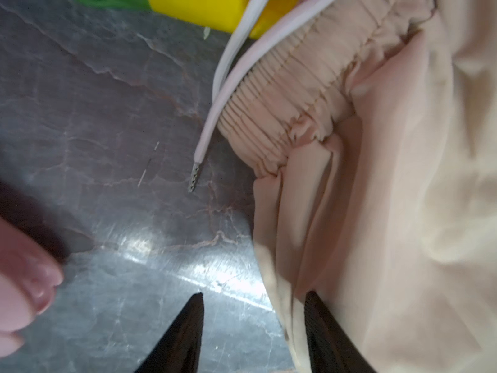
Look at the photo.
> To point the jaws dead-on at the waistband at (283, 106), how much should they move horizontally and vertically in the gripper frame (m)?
Right 0.014 m, up 0.075 m.
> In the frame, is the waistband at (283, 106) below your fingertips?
No.
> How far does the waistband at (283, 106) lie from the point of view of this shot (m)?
About 0.094 m.
